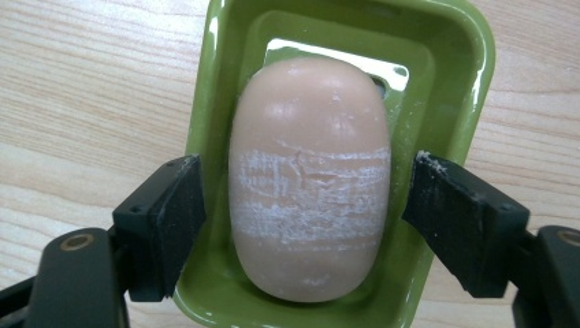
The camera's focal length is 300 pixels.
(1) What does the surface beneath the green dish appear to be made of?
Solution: Light-coloured wood
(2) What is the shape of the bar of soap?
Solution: The bar of soap is an elongated oval with rounded ends.
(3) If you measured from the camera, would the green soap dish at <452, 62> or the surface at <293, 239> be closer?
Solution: The surface at <293, 239>.
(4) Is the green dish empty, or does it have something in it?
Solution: The green dish has a bar of soap in it.
